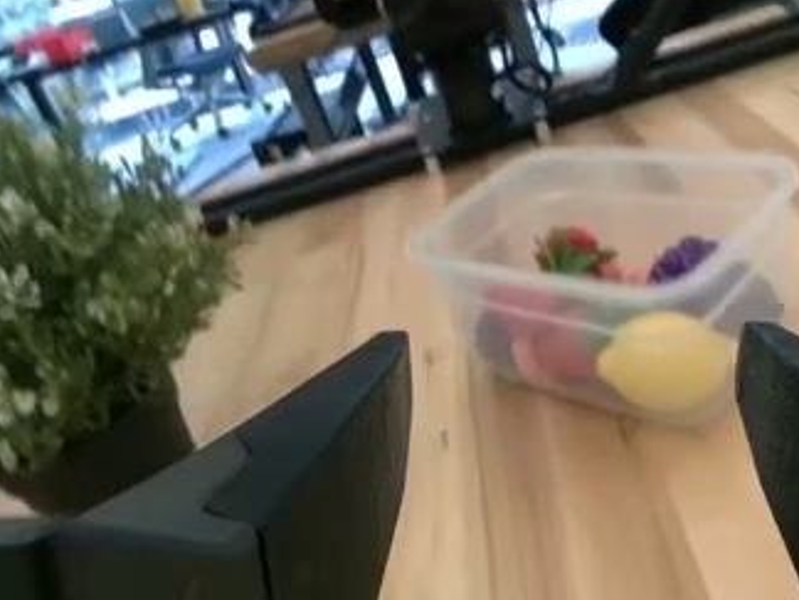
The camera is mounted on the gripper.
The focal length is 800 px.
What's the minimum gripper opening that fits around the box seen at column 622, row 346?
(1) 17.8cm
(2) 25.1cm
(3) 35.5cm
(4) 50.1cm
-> (1)
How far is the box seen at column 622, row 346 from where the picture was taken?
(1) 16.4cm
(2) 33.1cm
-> (2)
